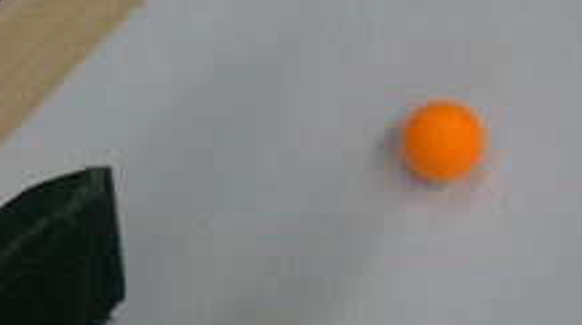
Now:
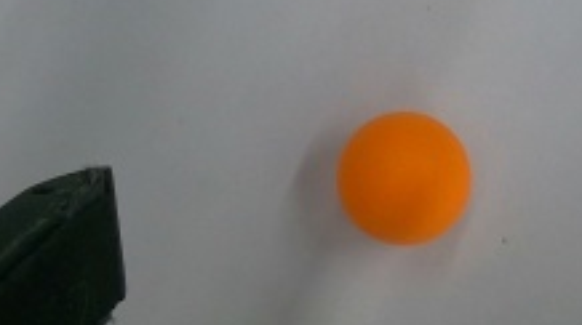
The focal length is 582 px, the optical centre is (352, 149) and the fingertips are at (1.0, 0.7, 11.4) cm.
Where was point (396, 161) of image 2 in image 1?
[434, 129]
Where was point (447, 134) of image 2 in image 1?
[468, 119]
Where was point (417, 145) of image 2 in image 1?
[450, 118]
